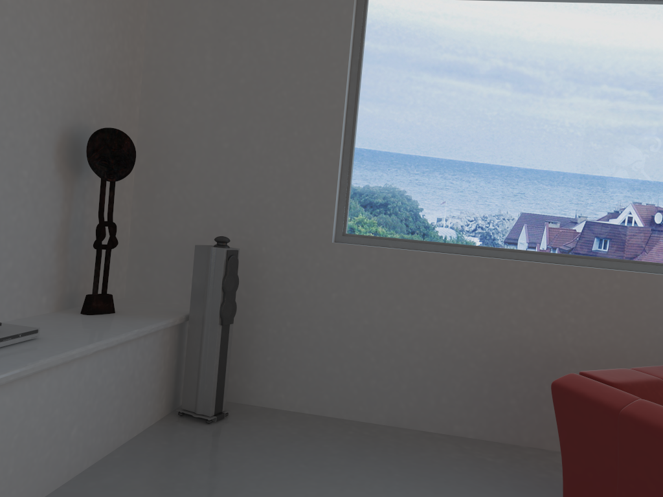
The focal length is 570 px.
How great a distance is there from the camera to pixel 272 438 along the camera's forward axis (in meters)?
3.48

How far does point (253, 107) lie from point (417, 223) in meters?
1.40

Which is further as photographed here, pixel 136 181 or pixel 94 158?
pixel 136 181

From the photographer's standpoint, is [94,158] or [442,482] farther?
[94,158]

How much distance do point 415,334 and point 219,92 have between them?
2162mm

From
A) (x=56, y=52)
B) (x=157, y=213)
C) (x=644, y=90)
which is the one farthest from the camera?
(x=157, y=213)

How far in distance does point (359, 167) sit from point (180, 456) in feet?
7.13

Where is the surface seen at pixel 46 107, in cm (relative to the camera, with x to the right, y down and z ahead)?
(-158, -78, 319)

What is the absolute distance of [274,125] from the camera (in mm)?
3985

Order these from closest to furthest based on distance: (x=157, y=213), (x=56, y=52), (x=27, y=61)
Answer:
(x=27, y=61) → (x=56, y=52) → (x=157, y=213)

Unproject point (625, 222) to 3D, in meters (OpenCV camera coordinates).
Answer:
(1.91, -0.17, 3.72)

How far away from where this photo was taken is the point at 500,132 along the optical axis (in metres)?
3.85

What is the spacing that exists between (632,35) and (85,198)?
365cm

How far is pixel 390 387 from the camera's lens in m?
3.88

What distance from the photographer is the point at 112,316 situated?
3444 mm

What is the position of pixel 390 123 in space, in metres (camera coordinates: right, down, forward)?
(0.41, -0.86, 3.97)

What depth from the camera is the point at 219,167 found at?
406 cm

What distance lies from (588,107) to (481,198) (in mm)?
897

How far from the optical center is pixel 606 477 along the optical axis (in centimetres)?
241

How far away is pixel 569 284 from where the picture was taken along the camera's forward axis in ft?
12.0

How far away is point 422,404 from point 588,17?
276cm

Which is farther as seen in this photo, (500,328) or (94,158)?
(500,328)

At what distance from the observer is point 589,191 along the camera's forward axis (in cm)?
376
